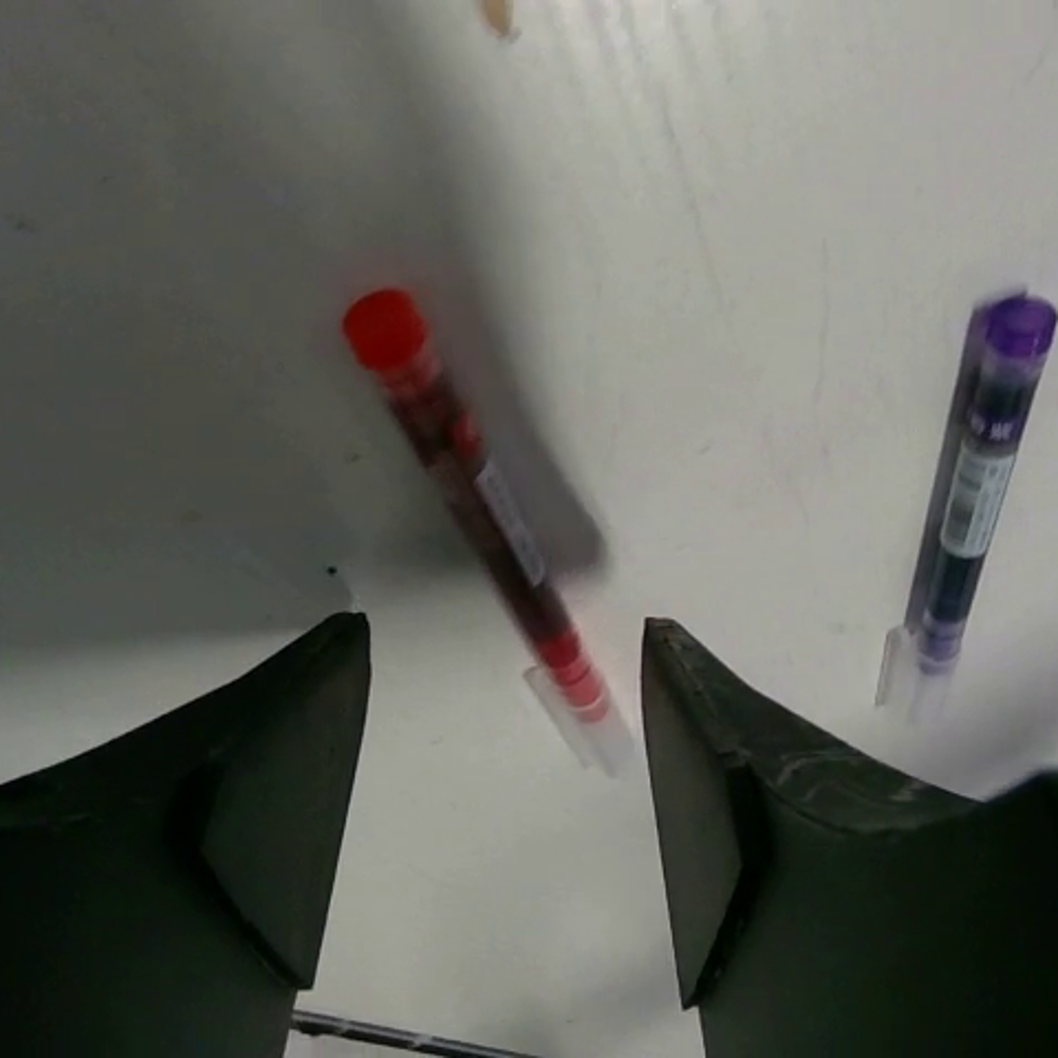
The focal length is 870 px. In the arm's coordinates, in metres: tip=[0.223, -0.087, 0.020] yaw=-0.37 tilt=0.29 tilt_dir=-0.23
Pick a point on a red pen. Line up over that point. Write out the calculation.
Red pen: pixel (479, 497)
Going straight down, the gripper lands at: (485, 585)
Error right in the image ≈ -0.002 m
Error up in the image ≈ 0.032 m
Image right, in the arm's axes = (cos(yaw), sin(yaw)) = (cos(-0.37), sin(-0.37)) = (0.932, -0.362)
Image up, in the arm's axes = (-sin(yaw), cos(yaw)) = (0.362, 0.932)
Move = error right · image right + error up · image up = -0.002 · (0.932, -0.362) + 0.032 · (0.362, 0.932) = (0.010, 0.031) m
Target = tip + move = (0.223, -0.087) + (0.010, 0.031) = (0.233, -0.056) m
Length of the move = √(0.010² + 0.031²) = 0.033 m
Lined up before moving (within 0.02 m)? 0.033 ≥ 0.02, so no
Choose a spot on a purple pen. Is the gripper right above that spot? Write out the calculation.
Purple pen: pixel (968, 474)
Going straight down, the gripper lands at: (485, 585)
Error right in the image ≈ 0.090 m
Error up in the image ≈ 0.010 m
Image right, in the arm's axes = (cos(yaw), sin(yaw)) = (cos(-0.37), sin(-0.37)) = (0.932, -0.362)
Image up, in the arm's axes = (-sin(yaw), cos(yaw)) = (0.362, 0.932)
Move = error right · image right + error up · image up = 0.090 · (0.932, -0.362) + 0.010 · (0.362, 0.932) = (0.087, -0.023) m
Target = tip + move = (0.223, -0.087) + (0.087, -0.023) = (0.310, -0.110) m
Length of the move = √(0.087² + (-0.023)²) = 0.090 m
Lined up (within 0.02 m)? 0.090 ≥ 0.02, so no
